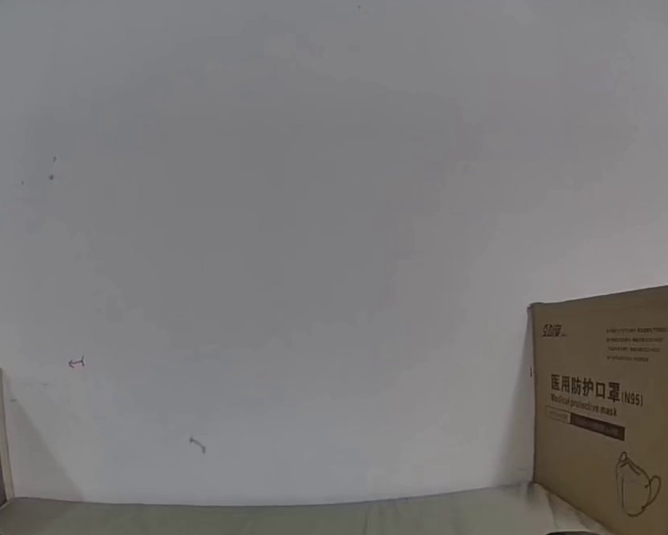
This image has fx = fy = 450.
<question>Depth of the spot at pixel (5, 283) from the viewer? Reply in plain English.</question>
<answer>Maybe 1.088 m.</answer>
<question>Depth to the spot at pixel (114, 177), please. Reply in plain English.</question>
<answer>Maybe 1.172 m.</answer>
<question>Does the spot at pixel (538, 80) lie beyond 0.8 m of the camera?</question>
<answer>yes</answer>
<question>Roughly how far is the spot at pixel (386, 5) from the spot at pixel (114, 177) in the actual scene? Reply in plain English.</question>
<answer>About 1.015 m apart.</answer>
